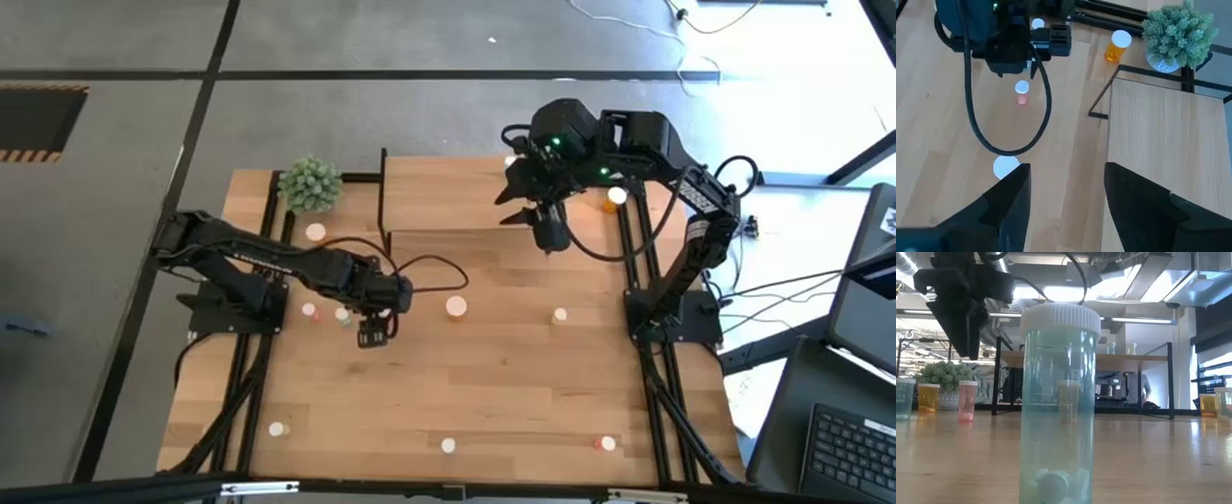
- The distance from the gripper fingertips to the white cap @ column 1023, row 90 is what? Reply in plain English.
- The gap from the gripper tips to the white cap @ column 1023, row 90 is around 15.4 inches.
